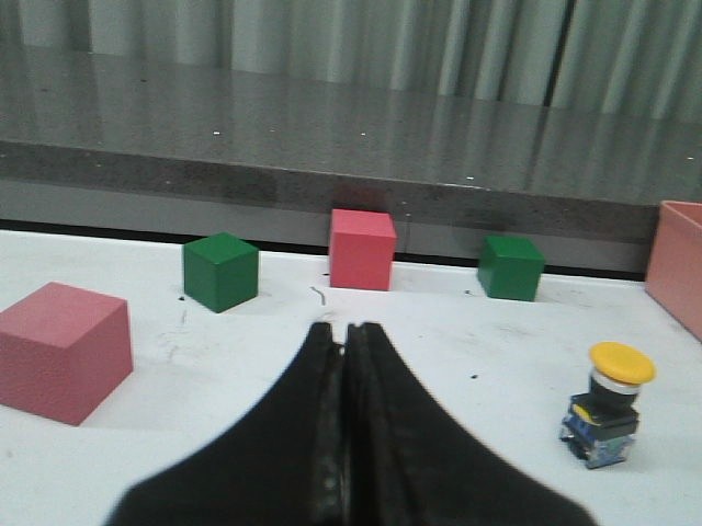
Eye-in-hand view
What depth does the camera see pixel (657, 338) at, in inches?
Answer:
20.0 in
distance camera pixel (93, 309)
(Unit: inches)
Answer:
13.6 in
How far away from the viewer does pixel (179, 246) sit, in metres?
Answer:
0.567 m
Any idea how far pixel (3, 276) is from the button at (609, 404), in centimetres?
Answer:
49.1 cm
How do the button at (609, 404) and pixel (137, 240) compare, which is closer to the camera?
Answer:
the button at (609, 404)
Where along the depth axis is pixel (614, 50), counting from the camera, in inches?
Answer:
45.1 in
